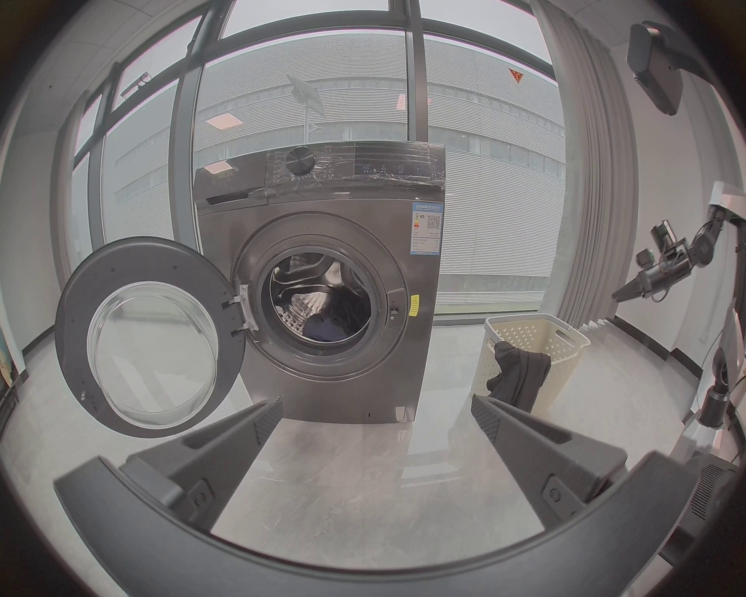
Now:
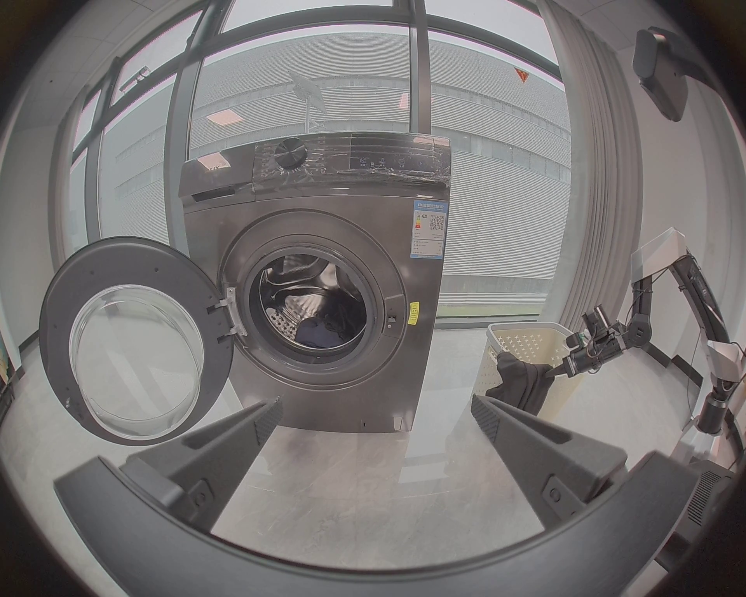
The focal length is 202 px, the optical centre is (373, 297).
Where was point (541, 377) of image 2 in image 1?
[536, 366]
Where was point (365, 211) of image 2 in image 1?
[368, 212]
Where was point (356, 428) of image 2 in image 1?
[361, 419]
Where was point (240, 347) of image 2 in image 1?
[251, 342]
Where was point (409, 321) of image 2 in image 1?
[410, 313]
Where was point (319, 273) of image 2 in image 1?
[324, 272]
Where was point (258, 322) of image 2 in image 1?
[269, 317]
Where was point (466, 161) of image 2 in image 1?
[463, 160]
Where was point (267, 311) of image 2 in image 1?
[276, 308]
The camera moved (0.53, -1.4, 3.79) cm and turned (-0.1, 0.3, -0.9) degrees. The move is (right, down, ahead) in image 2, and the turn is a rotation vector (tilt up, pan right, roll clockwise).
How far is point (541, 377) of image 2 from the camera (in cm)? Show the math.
Match in image 1: (536, 366)
Lens distortion: too large to triangulate
Estimated depth: about 39.6 cm
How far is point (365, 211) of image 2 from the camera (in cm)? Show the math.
Match in image 1: (368, 212)
Lens distortion: small
Without the rotation = (368, 212) rotated by (0.1, -0.3, 0.9) degrees = (368, 211)
Disparity in x = 368 - 365 = 3 px, too small to triangulate
Estimated depth: about 35.1 cm
